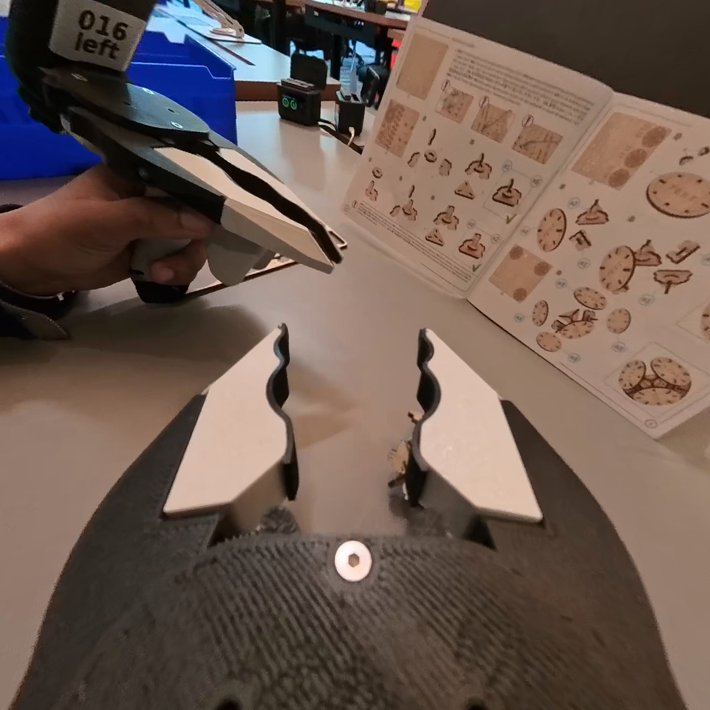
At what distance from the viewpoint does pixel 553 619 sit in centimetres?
4.4

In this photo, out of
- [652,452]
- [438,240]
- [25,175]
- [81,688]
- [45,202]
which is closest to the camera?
[81,688]

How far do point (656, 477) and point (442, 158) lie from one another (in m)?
0.298

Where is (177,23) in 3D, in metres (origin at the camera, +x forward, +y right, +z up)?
(0.995, -0.593, 1.108)

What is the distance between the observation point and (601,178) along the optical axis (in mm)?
214

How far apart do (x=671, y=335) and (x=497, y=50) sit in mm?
244

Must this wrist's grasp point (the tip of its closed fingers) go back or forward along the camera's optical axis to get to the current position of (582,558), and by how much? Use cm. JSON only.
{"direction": "back", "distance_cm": 9.9}

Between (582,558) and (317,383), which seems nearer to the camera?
(582,558)

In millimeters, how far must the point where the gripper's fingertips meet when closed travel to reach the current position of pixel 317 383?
77

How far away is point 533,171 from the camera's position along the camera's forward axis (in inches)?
9.31

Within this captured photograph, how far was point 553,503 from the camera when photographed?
0.205 feet

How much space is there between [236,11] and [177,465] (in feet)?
15.890

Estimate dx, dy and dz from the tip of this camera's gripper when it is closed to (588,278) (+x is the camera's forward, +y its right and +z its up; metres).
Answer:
(0.077, 0.180, 0.045)

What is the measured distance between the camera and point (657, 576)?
16.4 cm

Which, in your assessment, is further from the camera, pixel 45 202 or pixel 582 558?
pixel 45 202

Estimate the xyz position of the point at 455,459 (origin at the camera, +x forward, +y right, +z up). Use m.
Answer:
(0.072, 0.024, -0.025)

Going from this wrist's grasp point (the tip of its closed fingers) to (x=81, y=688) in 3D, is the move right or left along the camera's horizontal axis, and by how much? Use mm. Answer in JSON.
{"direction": "left", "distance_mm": 35}

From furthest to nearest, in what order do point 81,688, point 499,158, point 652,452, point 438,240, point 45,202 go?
point 438,240 > point 499,158 > point 652,452 > point 45,202 > point 81,688

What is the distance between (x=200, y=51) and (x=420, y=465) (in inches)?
24.63

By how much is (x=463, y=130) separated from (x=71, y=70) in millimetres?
262

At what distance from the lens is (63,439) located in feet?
0.558

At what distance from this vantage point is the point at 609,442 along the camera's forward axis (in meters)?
0.214

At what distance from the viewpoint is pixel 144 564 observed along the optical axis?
5.3cm

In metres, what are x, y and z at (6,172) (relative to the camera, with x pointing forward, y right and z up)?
(0.320, -0.374, 0.196)

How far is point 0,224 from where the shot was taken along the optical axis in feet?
0.558

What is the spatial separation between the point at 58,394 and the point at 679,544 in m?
0.386

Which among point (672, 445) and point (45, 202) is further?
point (672, 445)
